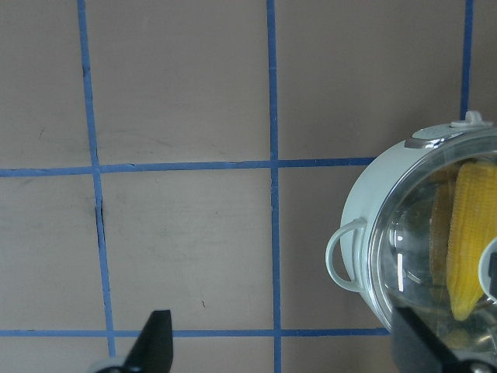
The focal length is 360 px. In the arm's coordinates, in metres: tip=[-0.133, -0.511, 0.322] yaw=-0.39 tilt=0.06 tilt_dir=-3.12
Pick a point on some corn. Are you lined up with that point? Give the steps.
Corn: at (474, 221)
Where the gripper would land: (272, 199)
Gap right in the image ≈ 0.213 m
Gap up in the image ≈ -0.010 m
Image right, in the arm's axes = (cos(yaw), sin(yaw)) = (cos(-0.39), sin(-0.39)) = (0.925, -0.380)
Image up, in the arm's axes = (-sin(yaw), cos(yaw)) = (0.380, 0.925)
Move = gap right × image right + gap up × image up = 0.213 × (0.925, -0.380) + (-0.010) × (0.380, 0.925) = (0.193, -0.090) m
Target = tip + move = (-0.133, -0.511) + (0.193, -0.090) = (0.060, -0.601) m
Distance to move = √(0.193² + (-0.090)²) = 0.213 m
Lined up (within 0.02 m)? 0.213 ≥ 0.02, so no
